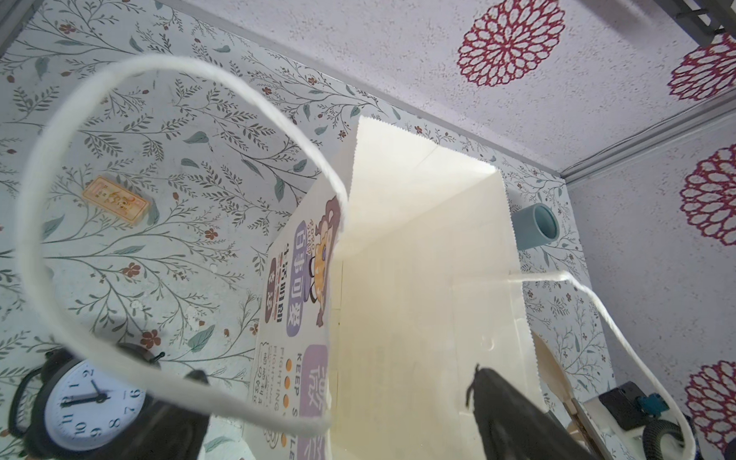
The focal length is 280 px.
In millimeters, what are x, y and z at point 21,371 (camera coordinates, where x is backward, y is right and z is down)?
(-234, -324, 124)

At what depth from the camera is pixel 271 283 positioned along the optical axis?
0.330m

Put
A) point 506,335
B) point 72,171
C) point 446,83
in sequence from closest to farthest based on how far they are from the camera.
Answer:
point 506,335, point 72,171, point 446,83

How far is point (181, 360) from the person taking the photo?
29.6 centimetres

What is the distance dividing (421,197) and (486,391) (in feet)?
0.524

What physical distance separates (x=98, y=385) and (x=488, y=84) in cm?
75.5

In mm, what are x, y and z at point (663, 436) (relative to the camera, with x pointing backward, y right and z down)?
(-267, 253, 165)

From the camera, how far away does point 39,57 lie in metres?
0.311

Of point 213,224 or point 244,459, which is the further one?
point 213,224

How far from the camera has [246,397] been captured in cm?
31.6

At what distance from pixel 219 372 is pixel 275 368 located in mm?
121

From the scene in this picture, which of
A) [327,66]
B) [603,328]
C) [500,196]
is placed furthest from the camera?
[603,328]

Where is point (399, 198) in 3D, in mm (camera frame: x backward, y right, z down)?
(-235, 24, -25)

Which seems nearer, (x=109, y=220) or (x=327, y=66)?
(x=109, y=220)

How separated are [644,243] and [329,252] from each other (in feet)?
2.812

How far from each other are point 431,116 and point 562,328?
1.664ft

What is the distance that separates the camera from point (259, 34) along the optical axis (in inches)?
19.50

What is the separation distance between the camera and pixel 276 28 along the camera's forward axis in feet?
1.626

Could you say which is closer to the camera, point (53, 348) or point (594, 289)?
point (53, 348)

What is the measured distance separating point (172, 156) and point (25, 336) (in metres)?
0.229

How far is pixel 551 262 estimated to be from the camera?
2.227ft

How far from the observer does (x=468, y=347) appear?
7.77 inches

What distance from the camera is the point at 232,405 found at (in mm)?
77
